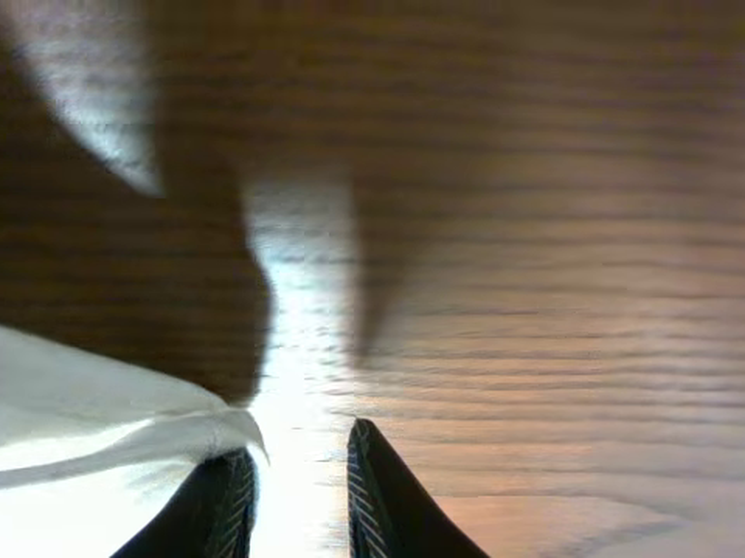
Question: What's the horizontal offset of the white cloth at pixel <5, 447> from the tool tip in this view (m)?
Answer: That's 0.06 metres to the left.

